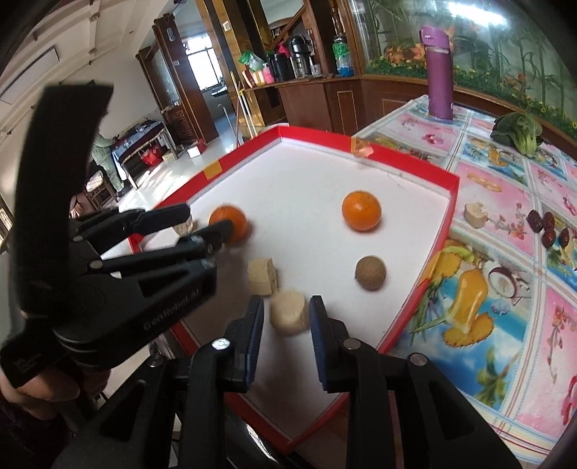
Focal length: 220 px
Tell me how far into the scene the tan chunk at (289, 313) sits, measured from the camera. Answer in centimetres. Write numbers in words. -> Twelve centimetres
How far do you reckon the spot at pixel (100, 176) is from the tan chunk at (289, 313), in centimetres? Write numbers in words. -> Three hundred sixty-seven centimetres
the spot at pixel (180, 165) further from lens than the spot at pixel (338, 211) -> Yes
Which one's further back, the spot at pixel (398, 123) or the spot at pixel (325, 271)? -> The spot at pixel (398, 123)
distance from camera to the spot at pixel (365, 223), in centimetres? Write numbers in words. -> Sixteen centimetres
